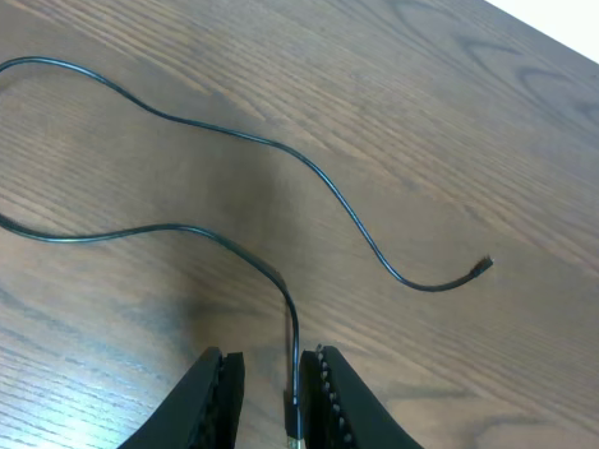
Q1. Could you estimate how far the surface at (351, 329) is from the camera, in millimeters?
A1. 385 millimeters

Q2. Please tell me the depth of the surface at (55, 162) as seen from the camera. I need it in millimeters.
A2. 338 millimeters

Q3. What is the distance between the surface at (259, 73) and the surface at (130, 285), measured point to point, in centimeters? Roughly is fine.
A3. 25 centimeters

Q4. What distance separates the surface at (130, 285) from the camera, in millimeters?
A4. 331 millimeters

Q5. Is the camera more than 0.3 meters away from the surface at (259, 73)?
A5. yes

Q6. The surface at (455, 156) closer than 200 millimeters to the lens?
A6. no

